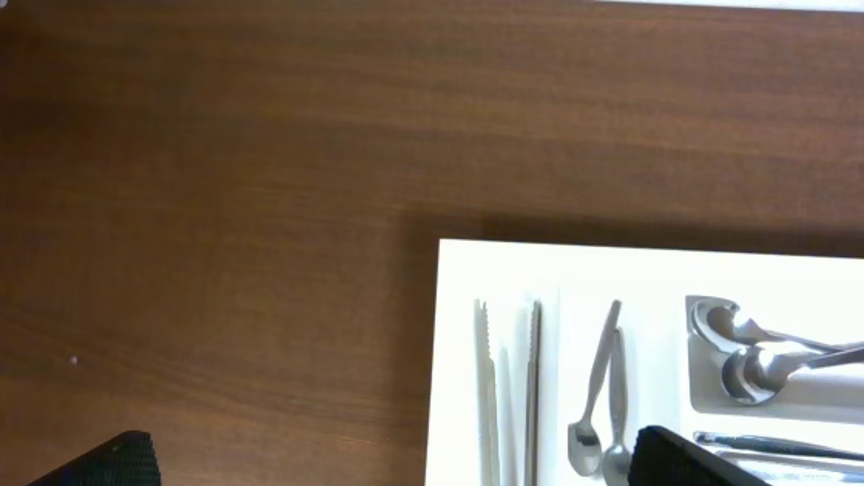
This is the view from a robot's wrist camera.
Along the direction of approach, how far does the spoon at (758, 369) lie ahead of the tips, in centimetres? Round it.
24 centimetres
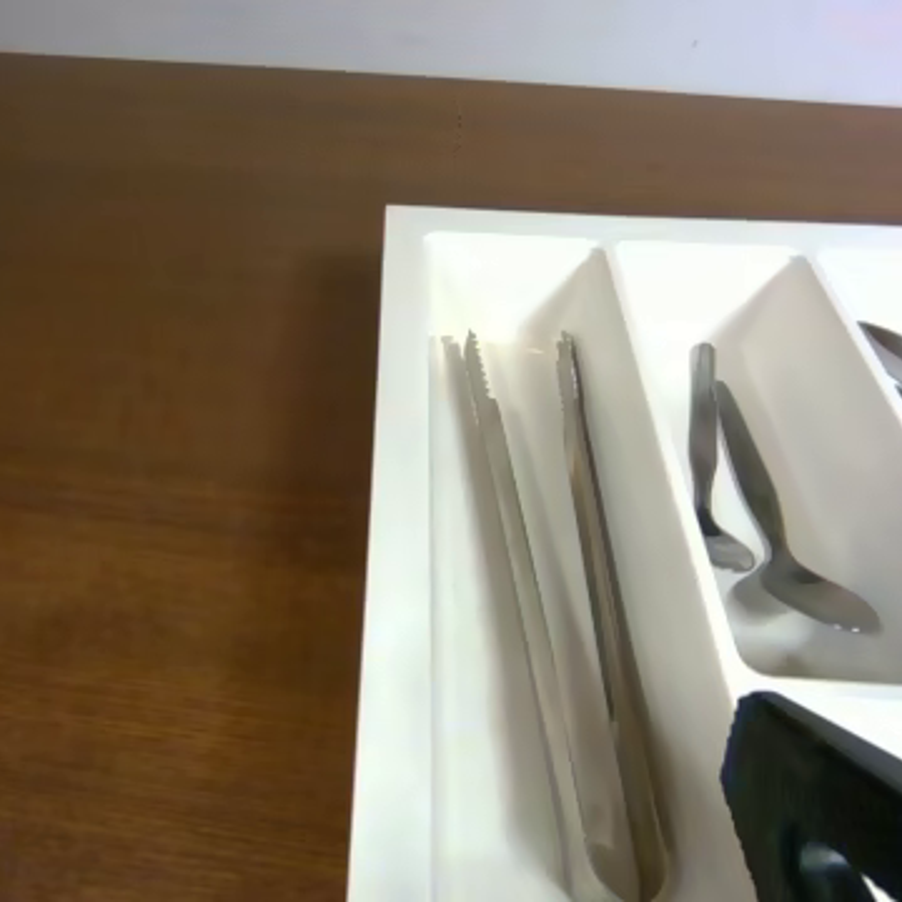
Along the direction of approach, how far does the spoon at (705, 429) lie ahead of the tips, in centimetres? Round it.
23 centimetres
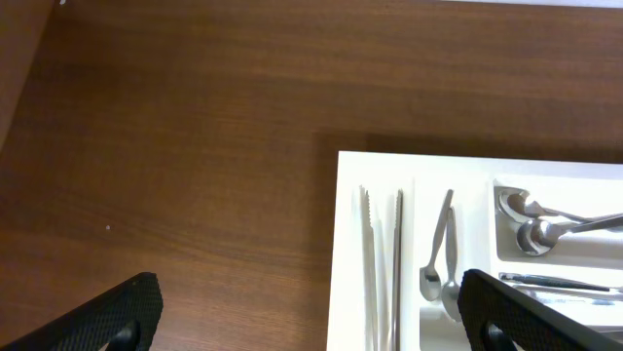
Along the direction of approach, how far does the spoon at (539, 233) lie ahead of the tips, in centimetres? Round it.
23 centimetres
